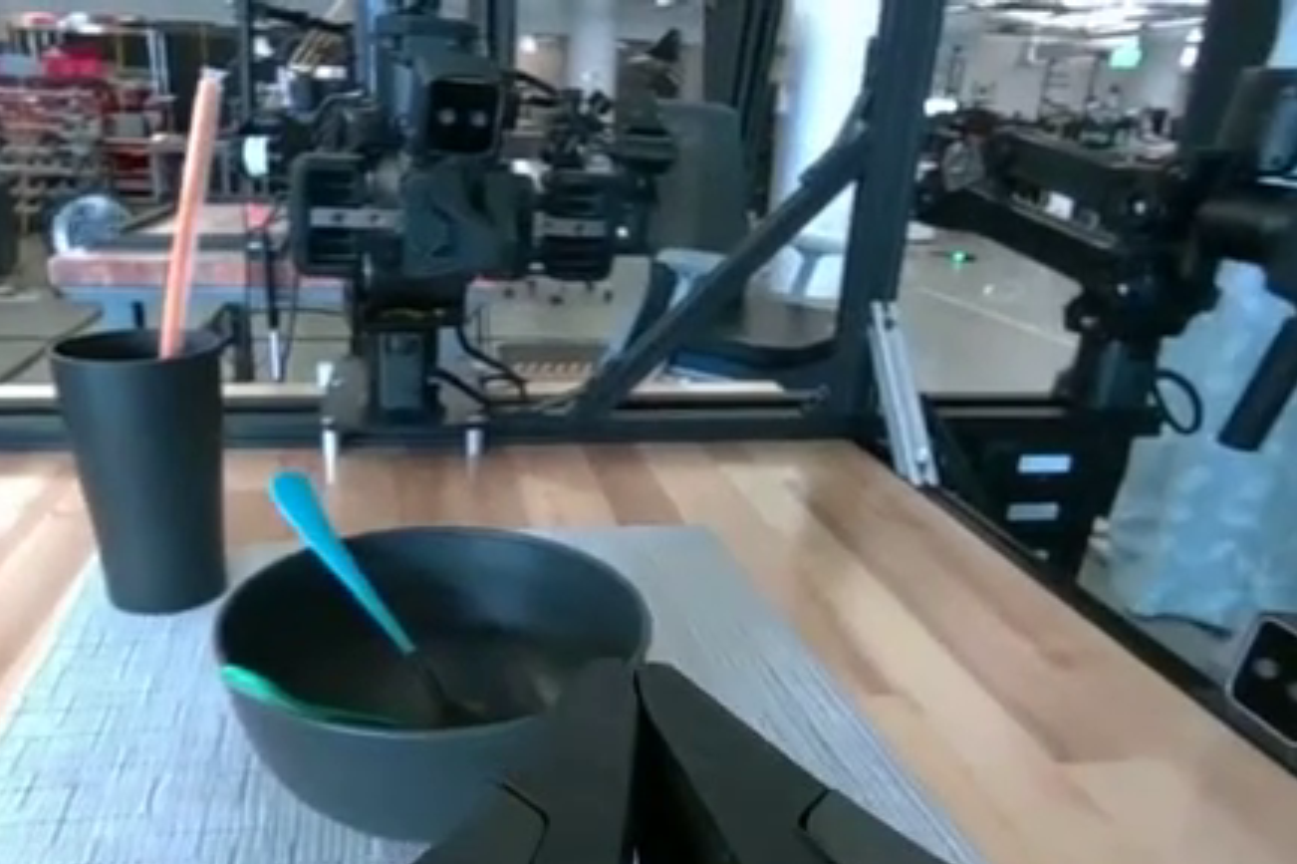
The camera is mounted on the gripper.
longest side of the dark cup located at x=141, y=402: 0.142 m
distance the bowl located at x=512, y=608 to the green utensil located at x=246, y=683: 0.138 m
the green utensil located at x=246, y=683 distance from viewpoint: 0.293 m
